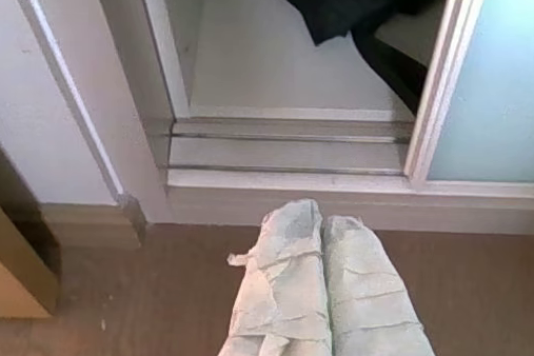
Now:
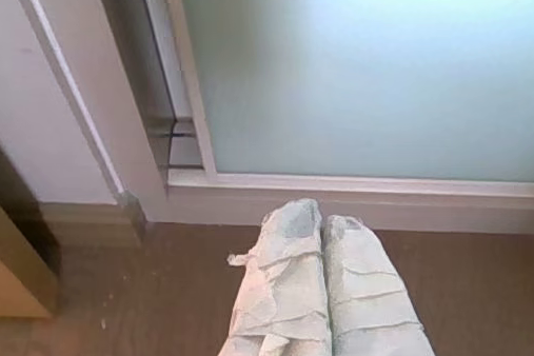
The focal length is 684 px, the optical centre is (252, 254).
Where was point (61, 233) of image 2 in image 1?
[61, 234]
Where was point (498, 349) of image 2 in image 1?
[498, 349]
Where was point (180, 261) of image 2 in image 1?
[180, 262]
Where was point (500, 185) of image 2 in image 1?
[500, 186]
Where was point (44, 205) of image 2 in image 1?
[44, 206]
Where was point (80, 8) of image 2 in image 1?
[79, 10]
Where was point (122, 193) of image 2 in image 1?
[122, 194]
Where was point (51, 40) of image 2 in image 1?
[50, 41]
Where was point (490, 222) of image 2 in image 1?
[490, 222]
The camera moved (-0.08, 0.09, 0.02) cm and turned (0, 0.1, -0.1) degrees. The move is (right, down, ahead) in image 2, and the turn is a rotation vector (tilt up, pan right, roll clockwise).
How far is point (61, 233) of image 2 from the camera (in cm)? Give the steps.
Match in image 1: (61, 234)
Lens distortion: small
Without the rotation = (61, 234) rotated by (0, -0.1, 0.1) degrees = (60, 234)
Disparity in x = 60 - 61 = -1 px, too small to triangulate
Depth ~ 77.9 cm
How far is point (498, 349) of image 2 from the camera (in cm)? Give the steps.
Match in image 1: (498, 349)
Lens distortion: small
Without the rotation = (498, 349) rotated by (0, -0.1, 0.1) degrees = (496, 349)
Disparity in x = 496 - 498 = -2 px, too small to triangulate
Depth ~ 72.5 cm
